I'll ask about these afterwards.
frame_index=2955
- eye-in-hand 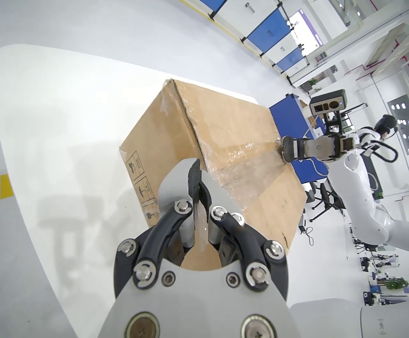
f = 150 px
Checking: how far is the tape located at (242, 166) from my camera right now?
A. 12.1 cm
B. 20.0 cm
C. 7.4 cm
B.
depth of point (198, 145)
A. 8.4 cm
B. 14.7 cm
B.
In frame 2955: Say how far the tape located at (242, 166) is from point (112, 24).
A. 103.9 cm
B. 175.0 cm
B.
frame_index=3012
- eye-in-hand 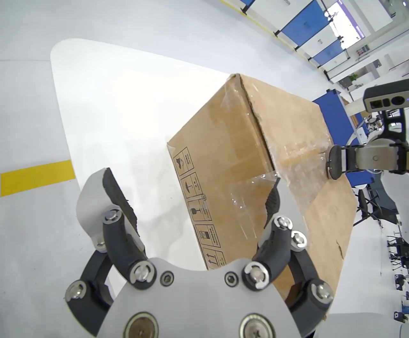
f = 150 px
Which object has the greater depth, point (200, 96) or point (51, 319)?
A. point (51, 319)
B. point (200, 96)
A.
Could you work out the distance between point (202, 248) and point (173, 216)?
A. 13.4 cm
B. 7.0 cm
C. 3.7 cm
B.
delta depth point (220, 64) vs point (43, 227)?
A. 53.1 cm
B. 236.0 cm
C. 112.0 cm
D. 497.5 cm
C.
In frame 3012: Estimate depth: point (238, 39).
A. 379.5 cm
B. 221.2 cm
B.
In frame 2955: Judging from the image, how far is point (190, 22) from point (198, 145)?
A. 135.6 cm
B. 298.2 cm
B.
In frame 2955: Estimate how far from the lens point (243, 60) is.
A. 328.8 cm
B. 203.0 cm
A.
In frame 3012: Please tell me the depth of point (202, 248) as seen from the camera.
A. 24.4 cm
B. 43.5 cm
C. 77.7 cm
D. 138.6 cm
A.
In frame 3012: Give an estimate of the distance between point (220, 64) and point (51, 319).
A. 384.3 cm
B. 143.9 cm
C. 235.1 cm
C.
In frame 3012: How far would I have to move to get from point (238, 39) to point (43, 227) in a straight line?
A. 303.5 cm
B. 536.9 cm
A.
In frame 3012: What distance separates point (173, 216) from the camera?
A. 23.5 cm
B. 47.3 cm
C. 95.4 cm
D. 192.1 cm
A.
